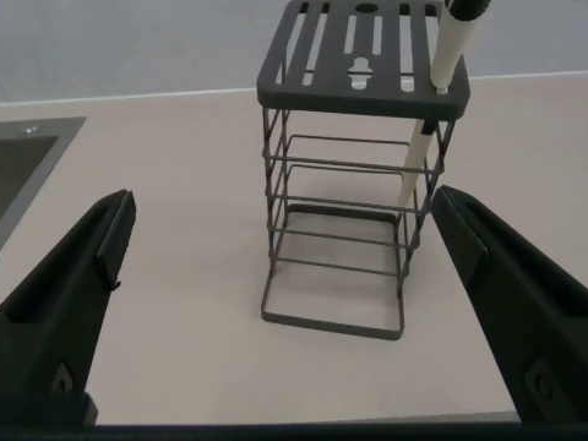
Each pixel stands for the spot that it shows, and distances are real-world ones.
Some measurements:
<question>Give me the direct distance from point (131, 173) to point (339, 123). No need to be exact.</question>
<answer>Roughly 30 centimeters.</answer>
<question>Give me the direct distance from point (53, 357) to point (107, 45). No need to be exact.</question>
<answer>Roughly 68 centimeters.</answer>
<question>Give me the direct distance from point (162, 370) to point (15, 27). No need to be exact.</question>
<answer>Roughly 60 centimeters.</answer>
